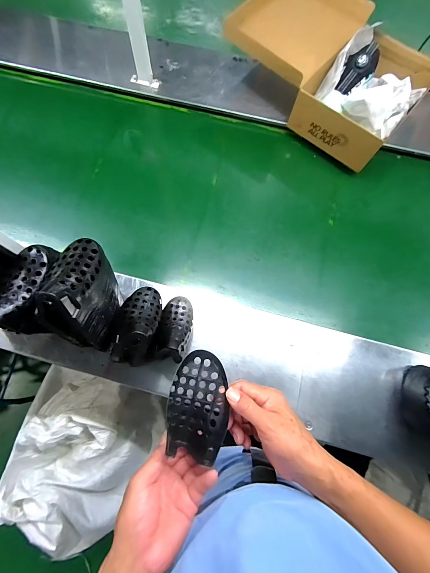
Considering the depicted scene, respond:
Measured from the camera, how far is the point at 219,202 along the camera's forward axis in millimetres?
746

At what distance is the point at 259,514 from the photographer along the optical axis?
11.87 inches

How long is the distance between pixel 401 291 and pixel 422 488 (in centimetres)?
81.5

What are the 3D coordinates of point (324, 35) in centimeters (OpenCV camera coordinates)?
(29.3, -67.4, 72.4)

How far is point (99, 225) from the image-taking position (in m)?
0.723

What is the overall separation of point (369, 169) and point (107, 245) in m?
0.747

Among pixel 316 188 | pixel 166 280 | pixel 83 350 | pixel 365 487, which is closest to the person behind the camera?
pixel 365 487

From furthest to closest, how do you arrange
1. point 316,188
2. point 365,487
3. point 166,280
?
point 316,188
point 166,280
point 365,487

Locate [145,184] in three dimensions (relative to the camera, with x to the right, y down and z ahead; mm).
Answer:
(-198, -295, 762)

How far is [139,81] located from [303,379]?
0.962m

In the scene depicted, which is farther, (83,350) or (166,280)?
(166,280)

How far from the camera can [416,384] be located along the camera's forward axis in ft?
1.986

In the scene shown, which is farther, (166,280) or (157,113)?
(157,113)

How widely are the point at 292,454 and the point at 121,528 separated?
20.0 cm

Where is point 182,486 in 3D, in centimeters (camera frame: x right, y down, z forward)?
(-4.2, 25.2, 35.5)

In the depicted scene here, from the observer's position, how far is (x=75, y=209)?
729 millimetres

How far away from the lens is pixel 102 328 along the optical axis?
1.596 feet

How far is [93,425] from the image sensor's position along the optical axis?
0.851m

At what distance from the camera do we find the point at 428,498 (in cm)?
104.6

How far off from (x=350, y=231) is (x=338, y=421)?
0.475m

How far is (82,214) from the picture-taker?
72.6cm

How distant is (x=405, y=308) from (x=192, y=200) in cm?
62.3

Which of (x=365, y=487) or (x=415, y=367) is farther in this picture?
(x=415, y=367)
